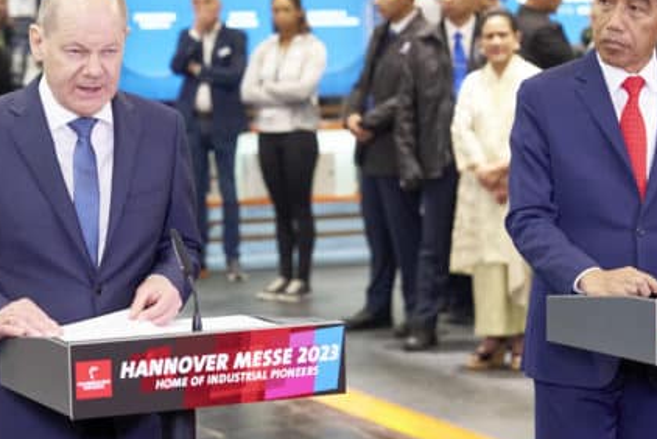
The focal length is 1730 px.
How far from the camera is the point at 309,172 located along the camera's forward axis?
400 inches

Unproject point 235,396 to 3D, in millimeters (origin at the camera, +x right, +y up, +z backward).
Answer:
(-148, -282, -2771)

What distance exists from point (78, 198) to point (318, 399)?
15.3ft

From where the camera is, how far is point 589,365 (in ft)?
11.2

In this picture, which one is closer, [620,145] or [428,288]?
[620,145]

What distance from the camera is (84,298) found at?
9.87 feet

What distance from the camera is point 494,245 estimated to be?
308 inches

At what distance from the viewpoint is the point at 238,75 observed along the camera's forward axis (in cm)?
1072

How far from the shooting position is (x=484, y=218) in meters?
7.85

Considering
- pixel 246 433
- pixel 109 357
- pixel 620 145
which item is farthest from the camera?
pixel 246 433

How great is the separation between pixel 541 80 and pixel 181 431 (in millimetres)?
1145

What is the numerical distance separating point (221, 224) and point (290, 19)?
93.6 inches

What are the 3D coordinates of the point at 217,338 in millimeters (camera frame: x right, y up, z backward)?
(-175, -187, -2730)

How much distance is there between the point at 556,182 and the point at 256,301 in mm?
6744

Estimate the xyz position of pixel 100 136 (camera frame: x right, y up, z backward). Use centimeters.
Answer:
(-40, 15, -308)

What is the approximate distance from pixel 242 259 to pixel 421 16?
4.28m

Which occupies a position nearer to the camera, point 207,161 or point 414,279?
point 414,279

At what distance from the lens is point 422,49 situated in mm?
8429

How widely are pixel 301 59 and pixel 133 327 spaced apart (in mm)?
7263

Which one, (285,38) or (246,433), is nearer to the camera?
(246,433)

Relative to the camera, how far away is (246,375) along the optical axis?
2760 millimetres

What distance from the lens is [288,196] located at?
10242mm

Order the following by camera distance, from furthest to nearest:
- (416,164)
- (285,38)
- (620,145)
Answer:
(285,38) > (416,164) > (620,145)
